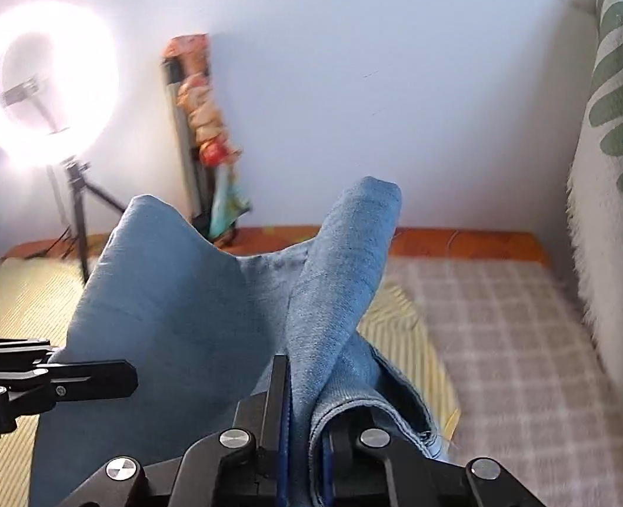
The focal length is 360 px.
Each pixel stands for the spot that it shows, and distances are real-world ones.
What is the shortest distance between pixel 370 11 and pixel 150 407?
1.634 feet

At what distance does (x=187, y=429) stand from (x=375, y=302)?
30.1 centimetres

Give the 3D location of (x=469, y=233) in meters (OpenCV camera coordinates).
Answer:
(0.249, -0.034, 0.544)

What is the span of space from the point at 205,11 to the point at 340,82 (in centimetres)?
21.7

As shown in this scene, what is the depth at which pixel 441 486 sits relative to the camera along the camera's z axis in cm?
6.6

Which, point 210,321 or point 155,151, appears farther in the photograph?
point 155,151

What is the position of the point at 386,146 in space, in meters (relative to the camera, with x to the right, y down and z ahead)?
(0.111, -0.160, 0.525)

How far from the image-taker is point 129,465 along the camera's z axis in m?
0.07

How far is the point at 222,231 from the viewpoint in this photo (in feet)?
1.81

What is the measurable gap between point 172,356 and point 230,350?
36mm

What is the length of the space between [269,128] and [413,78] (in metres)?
0.22

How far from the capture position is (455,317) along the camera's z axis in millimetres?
408

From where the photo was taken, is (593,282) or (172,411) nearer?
(172,411)

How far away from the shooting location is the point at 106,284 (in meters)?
0.18

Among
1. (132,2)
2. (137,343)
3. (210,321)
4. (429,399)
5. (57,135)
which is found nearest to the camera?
(137,343)

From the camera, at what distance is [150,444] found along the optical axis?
0.17 metres

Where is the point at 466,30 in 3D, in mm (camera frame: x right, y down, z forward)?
(212, -307, 405)

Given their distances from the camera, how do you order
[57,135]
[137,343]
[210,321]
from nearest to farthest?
1. [137,343]
2. [210,321]
3. [57,135]

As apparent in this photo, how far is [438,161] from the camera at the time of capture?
1.727 ft

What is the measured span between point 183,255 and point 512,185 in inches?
20.37

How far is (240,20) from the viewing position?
425 millimetres

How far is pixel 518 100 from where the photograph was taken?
17.59 inches

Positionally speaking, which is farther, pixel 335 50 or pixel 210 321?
pixel 335 50
